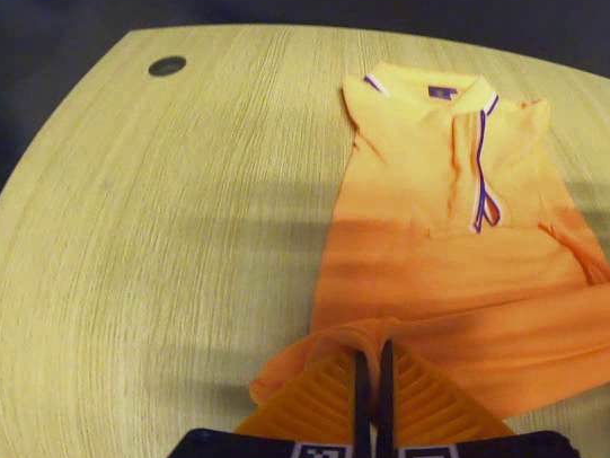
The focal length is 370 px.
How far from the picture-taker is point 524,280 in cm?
26.7

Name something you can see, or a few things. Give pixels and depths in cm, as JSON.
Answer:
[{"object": "wooden table", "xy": [140, 236], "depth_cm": 30.3}, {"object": "orange polo shirt", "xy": [444, 236], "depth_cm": 29.4}]

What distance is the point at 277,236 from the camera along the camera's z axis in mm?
305

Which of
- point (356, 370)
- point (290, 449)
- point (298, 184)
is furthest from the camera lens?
point (298, 184)

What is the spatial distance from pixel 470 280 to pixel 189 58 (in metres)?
0.510

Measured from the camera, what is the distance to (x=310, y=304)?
0.891 feet

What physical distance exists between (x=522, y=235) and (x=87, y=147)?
1.588 feet

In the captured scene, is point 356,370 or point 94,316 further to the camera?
point 94,316

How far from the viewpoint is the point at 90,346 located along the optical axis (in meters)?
0.246

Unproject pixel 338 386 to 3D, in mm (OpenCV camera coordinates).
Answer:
(9, 62, 115)

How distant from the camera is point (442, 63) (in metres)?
0.475

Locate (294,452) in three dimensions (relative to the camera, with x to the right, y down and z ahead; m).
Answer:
(-0.006, 0.061, 0.072)

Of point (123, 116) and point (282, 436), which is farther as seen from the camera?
point (123, 116)

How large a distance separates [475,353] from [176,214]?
10.59 inches

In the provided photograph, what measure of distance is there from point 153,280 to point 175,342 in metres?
0.061

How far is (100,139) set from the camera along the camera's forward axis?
1.224ft

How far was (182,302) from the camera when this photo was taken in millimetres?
272

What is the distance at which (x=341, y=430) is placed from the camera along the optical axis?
0.089m
